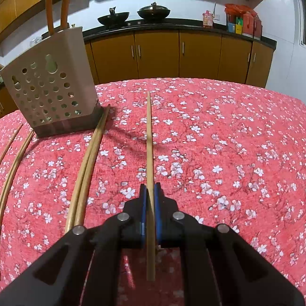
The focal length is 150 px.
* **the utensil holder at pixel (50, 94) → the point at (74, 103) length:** 3.8 cm
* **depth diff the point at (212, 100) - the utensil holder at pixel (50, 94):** 9.0 cm
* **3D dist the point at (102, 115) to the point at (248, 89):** 34.3 cm
